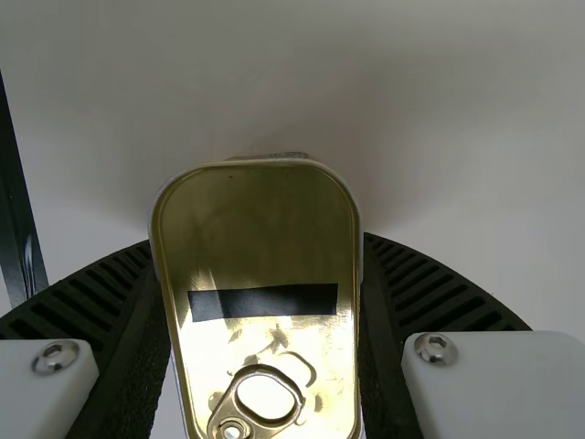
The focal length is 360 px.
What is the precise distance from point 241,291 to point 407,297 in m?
0.042

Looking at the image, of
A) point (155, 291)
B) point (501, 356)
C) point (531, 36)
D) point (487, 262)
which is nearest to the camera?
point (501, 356)

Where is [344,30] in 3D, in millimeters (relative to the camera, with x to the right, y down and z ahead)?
(18, -66, 125)

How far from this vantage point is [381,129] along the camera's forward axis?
0.438 ft

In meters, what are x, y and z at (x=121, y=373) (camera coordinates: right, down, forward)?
(-0.032, 0.029, 0.067)

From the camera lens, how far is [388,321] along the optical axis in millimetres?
78

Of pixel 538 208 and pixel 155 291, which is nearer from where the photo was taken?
pixel 155 291

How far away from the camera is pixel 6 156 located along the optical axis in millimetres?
136

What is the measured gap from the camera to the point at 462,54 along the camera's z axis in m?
0.127

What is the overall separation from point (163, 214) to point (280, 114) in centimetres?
6.2

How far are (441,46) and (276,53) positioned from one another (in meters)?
0.059

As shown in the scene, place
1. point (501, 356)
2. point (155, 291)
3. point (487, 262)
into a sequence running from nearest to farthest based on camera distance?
point (501, 356) < point (155, 291) < point (487, 262)

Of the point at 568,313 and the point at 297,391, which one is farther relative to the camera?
the point at 568,313

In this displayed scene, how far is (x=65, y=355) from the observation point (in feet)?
0.205

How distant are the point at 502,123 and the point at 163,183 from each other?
131 mm

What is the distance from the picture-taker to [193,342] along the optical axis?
97 millimetres

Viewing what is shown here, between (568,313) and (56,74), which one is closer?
(56,74)

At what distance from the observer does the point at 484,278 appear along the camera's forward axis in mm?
150

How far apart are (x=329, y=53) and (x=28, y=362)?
12.1 centimetres

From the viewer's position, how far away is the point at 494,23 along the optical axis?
0.124m

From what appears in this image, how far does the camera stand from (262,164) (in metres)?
0.089

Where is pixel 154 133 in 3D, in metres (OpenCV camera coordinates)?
(-0.052, -0.032, 0.134)

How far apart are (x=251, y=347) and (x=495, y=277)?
11.0 centimetres
